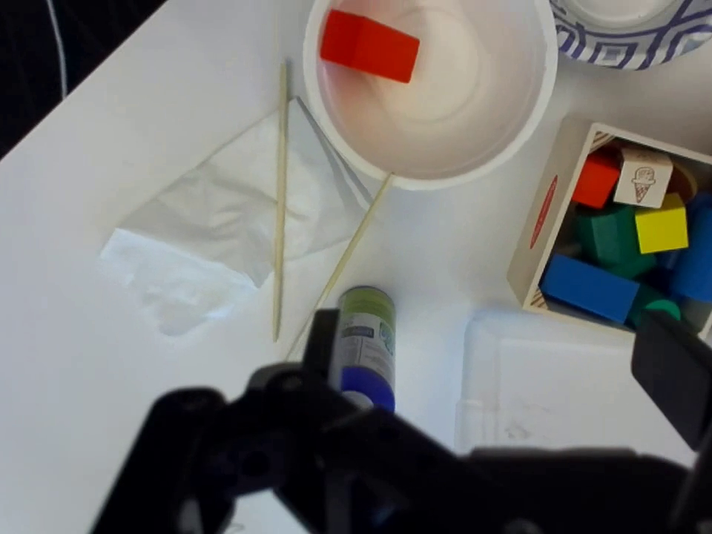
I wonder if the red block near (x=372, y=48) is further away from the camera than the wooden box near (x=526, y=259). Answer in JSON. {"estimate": false}
